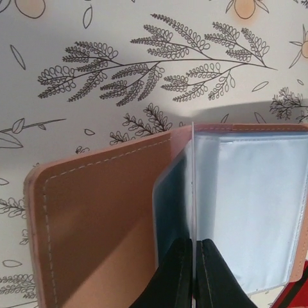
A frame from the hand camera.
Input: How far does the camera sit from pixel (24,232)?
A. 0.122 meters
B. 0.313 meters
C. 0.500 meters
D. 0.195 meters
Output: A.
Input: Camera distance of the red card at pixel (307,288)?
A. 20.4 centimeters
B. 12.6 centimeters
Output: A.
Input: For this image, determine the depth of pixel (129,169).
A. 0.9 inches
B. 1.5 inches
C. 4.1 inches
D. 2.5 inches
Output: C.
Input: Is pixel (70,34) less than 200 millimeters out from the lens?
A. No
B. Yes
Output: B.
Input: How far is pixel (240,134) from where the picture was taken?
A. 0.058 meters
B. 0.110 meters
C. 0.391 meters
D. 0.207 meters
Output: B.
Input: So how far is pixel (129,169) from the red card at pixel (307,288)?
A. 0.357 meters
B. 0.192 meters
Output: B.
